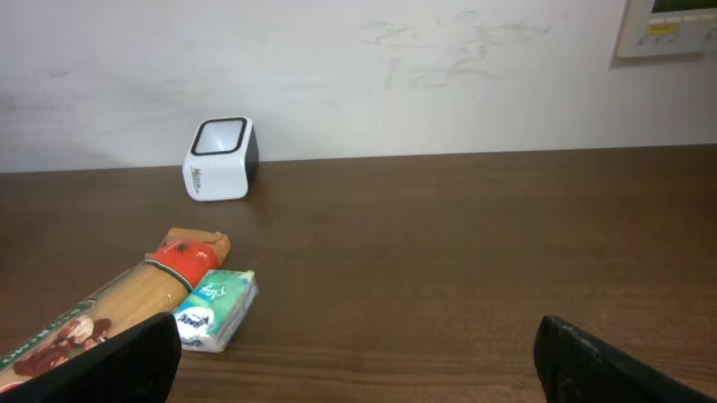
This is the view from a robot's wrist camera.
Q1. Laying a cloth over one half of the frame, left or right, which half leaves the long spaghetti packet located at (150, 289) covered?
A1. left

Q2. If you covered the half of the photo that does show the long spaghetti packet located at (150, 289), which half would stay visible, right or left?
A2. right

